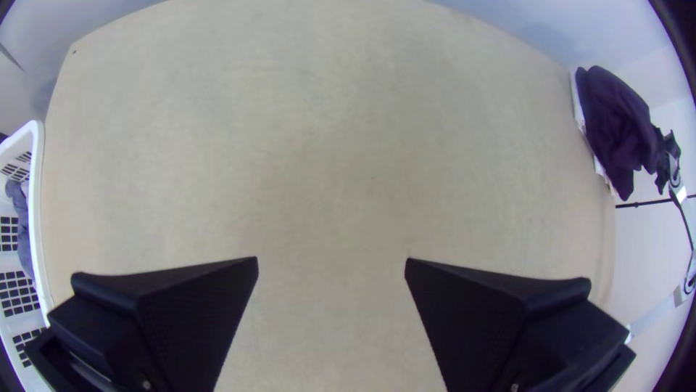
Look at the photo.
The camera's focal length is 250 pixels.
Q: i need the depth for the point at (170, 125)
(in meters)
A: The point at (170, 125) sits about 0.181m away.
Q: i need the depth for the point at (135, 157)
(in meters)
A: The point at (135, 157) sits about 0.172m away.
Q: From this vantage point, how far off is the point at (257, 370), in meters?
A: Maybe 0.176m.
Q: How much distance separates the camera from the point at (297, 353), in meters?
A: 0.184m or so.
